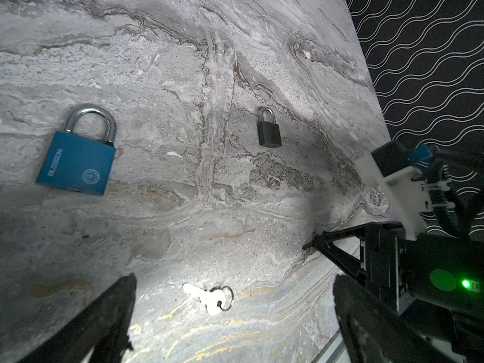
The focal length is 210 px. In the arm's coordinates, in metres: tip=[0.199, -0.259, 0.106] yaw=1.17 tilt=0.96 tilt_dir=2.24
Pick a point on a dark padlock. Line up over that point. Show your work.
Dark padlock: at (268, 130)
Going straight down, the gripper lands at: (167, 272)
Offset right in the image ≈ 0.110 m
Offset up in the image ≈ 0.151 m
Image right, in the arm's axes = (cos(yaw), sin(yaw)) = (cos(1.17), sin(1.17)) = (0.390, 0.921)
Image up, in the arm's axes = (-sin(yaw), cos(yaw)) = (-0.921, 0.390)
Move = offset right × image right + offset up × image up = 0.110 × (0.390, 0.921) + 0.151 × (-0.921, 0.390) = (-0.096, 0.160) m
Goal = tip + move = (0.199, -0.259) + (-0.096, 0.160) = (0.103, -0.099) m
Length of the move = √((-0.096)² + 0.160²) = 0.187 m
Already lined up (within 0.02 m)? 0.187 ≥ 0.02, so no
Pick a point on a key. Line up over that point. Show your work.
Key: at (209, 297)
Going straight down, the gripper lands at: (167, 272)
Offset right in the image ≈ 0.040 m
Offset up in the image ≈ -0.022 m
Image right, in the arm's axes = (cos(yaw), sin(yaw)) = (cos(1.17), sin(1.17)) = (0.390, 0.921)
Image up, in the arm's axes = (-sin(yaw), cos(yaw)) = (-0.921, 0.390)
Move = offset right × image right + offset up × image up = 0.040 × (0.390, 0.921) + (-0.022) × (-0.921, 0.390) = (0.036, 0.028) m
Goal = tip + move = (0.199, -0.259) + (0.036, 0.028) = (0.235, -0.231) m
Length of the move = √(0.036² + 0.028²) = 0.046 m
Already lined up (within 0.02 m)? 0.046 ≥ 0.02, so no
